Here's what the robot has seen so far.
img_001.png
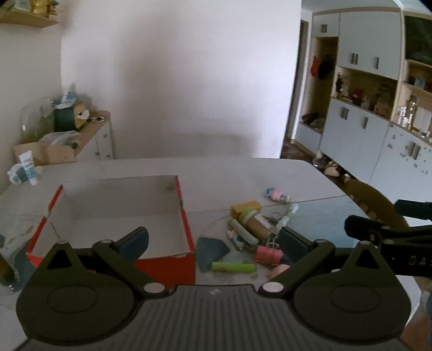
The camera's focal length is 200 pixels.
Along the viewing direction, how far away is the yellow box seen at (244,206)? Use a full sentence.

From the viewpoint of this photo, the yellow box seen at (244,206) is 47.9 cm away.

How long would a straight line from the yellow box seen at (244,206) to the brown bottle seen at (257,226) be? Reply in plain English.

Straight-line distance, the yellow box seen at (244,206) to the brown bottle seen at (257,226): 7.4 cm.

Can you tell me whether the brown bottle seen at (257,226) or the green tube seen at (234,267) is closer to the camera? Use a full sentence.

For the brown bottle seen at (257,226) versus the green tube seen at (234,267), closer to the camera is the green tube.

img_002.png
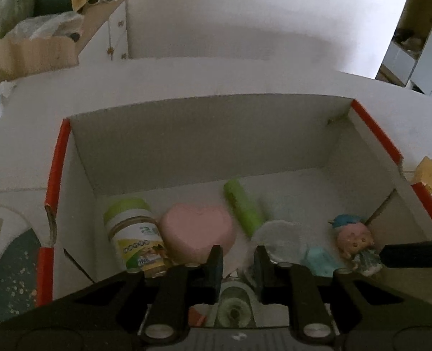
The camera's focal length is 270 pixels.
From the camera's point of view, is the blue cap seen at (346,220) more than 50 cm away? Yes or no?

No.

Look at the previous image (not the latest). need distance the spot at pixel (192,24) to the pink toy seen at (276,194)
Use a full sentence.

The estimated distance from the pink toy seen at (276,194) to the spot at pixel (192,24) is 112.1 cm.

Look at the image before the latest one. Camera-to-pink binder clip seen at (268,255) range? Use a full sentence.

The camera is separated from the pink binder clip seen at (268,255) by 36.2 cm.

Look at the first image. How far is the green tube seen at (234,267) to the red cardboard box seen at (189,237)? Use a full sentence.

The red cardboard box seen at (189,237) lies at a distance from the green tube seen at (234,267) of about 12.0 cm.

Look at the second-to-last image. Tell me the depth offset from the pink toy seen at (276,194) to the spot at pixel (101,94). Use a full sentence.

The spot at pixel (101,94) is farther from the camera than the pink toy seen at (276,194) by 51.4 cm.

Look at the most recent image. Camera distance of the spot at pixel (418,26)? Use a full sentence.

The spot at pixel (418,26) has a depth from the camera of 198.4 cm.

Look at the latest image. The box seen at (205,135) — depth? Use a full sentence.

The camera sees the box seen at (205,135) at a depth of 24.4 cm.

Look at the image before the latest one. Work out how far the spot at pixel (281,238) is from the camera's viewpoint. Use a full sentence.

The distance from the camera to the spot at pixel (281,238) is 12.8 cm.

